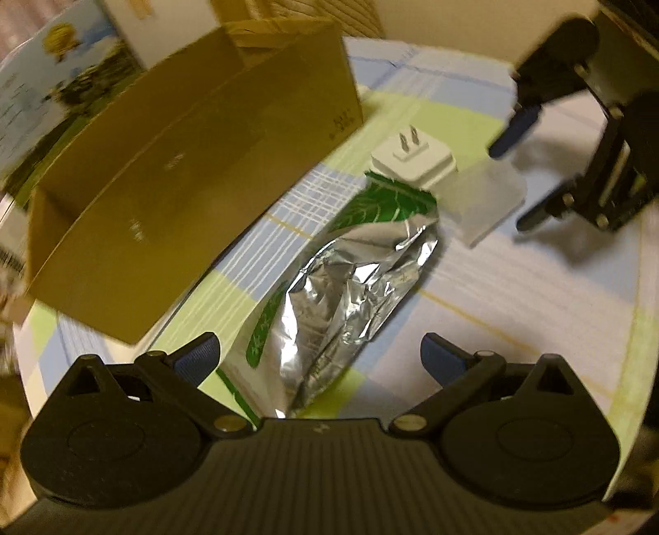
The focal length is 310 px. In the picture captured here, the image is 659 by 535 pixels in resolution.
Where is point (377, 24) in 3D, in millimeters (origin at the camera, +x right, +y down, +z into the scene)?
(185, -779, 776)

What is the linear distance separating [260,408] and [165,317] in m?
0.145

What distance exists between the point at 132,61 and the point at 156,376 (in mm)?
463

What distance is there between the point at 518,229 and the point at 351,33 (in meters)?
0.864

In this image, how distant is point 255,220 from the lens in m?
0.287

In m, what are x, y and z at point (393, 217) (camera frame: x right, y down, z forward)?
(0.044, -0.027, 0.186)

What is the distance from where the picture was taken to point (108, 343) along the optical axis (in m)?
0.264

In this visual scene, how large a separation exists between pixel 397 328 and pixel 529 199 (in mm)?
160

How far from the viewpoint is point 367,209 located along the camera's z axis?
197mm

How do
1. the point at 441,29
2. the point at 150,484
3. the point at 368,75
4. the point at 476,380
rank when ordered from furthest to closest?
1. the point at 441,29
2. the point at 368,75
3. the point at 476,380
4. the point at 150,484

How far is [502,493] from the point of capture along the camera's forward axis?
34 millimetres

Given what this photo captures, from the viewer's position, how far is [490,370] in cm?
7.9

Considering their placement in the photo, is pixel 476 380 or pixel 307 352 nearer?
pixel 476 380

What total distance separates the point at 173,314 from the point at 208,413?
0.746ft

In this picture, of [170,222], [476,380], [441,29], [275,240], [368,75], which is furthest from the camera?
[441,29]

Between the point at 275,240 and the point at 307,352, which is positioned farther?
the point at 275,240

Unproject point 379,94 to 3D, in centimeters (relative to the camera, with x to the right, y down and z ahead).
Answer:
(7.2, -20.8, 33.9)

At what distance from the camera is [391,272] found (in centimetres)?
18.9

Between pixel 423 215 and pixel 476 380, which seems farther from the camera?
pixel 423 215

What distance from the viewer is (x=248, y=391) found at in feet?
0.611

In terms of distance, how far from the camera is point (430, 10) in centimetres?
64.9

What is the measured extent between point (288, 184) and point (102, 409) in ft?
0.841

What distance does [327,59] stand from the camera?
0.225 metres
